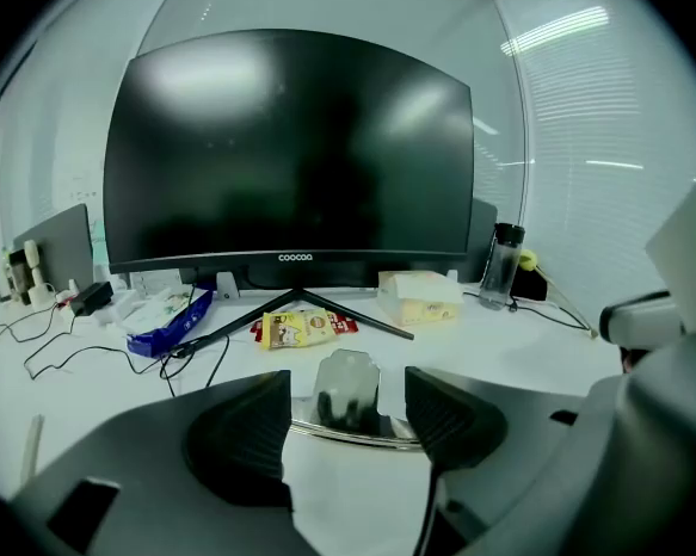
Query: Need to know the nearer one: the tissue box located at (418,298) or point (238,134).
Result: point (238,134)
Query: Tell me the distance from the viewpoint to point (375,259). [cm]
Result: 26 cm
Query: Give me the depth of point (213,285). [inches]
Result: 12 in
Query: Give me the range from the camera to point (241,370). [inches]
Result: 7 in
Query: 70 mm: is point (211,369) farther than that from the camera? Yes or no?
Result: yes
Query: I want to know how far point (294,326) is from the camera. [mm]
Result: 242 mm
